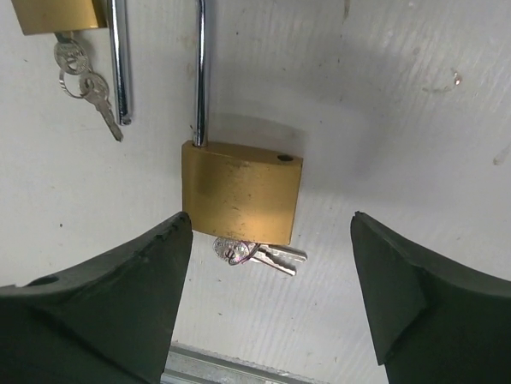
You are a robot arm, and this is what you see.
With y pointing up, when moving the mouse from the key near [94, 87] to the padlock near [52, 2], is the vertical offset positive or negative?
positive
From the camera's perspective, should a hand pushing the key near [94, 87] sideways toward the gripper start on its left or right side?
left
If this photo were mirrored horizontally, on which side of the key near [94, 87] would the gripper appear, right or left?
left
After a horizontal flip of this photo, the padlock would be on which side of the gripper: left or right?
right
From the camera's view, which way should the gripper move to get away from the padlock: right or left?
right
